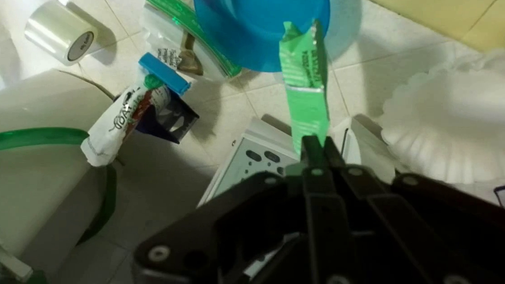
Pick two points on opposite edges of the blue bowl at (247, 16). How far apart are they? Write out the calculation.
True size ≈ 12.1 cm
Endpoints: (196, 16), (329, 16)
Apparent size = 329 - 196 = 133 px
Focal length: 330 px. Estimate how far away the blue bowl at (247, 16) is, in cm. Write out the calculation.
Depth = focal length · true size / apparent size = 330 · 12.1 / 133 = 30.0 cm
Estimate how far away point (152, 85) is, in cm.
31.7
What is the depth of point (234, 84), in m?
0.394
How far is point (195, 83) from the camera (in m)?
0.411
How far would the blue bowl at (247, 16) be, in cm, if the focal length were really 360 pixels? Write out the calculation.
Depth = focal length · true size / apparent size = 360 · 12.1 / 133 = 32.8 cm
